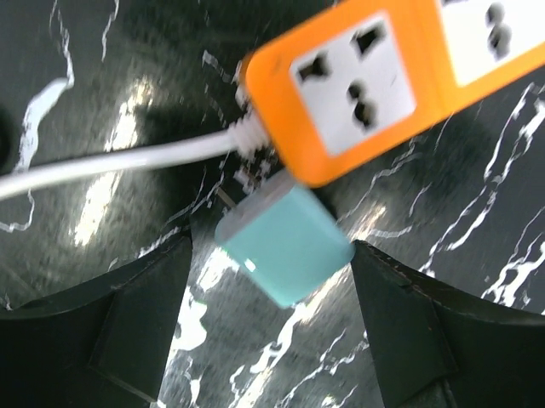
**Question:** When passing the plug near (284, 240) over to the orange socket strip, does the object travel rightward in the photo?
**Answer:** yes

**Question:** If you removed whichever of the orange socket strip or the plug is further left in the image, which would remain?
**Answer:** the orange socket strip

